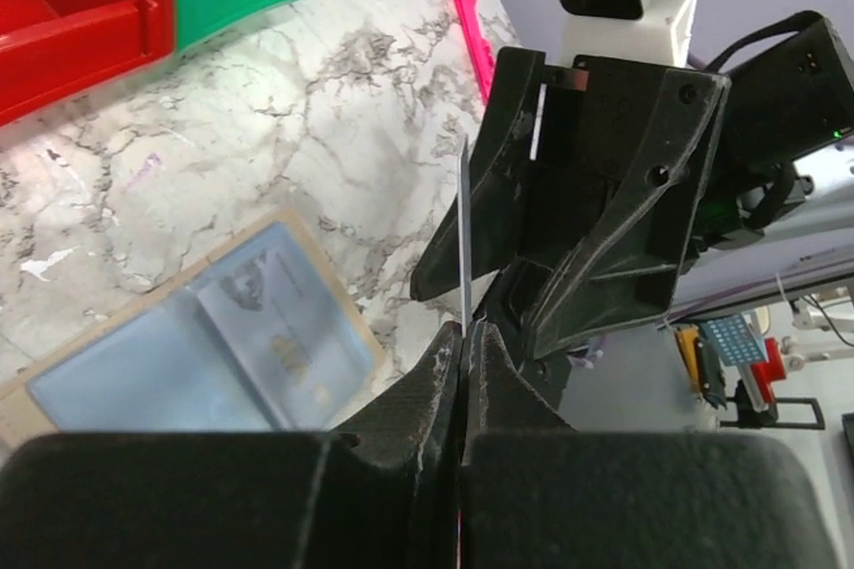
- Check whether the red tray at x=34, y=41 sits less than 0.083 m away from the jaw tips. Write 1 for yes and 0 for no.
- 0
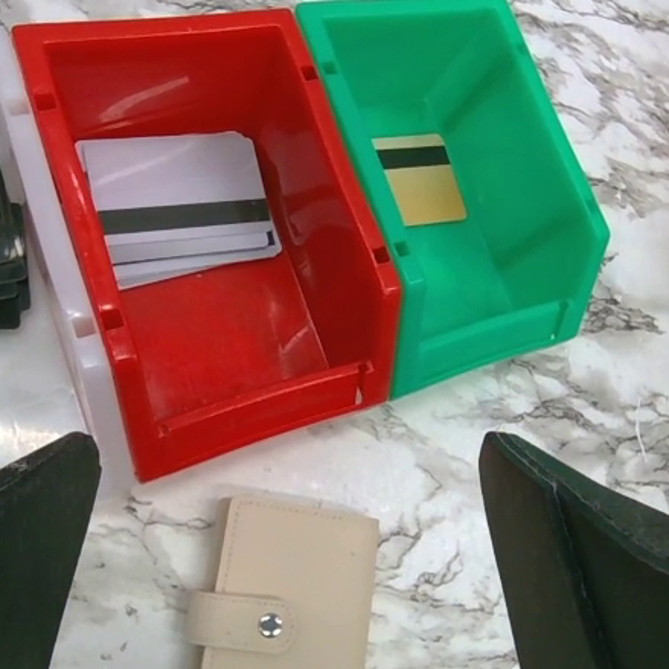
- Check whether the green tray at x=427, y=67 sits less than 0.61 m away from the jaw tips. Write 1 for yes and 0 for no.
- 1
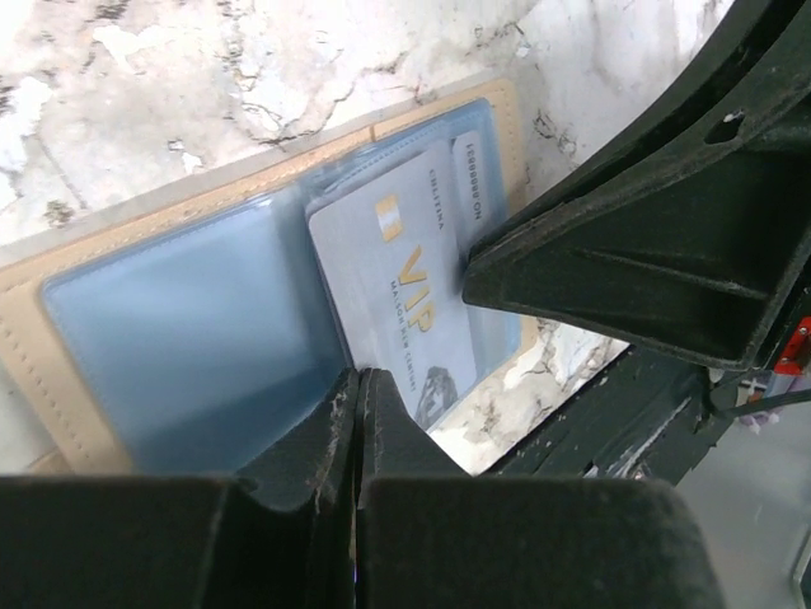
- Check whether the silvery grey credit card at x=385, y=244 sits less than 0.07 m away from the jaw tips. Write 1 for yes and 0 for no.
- 1
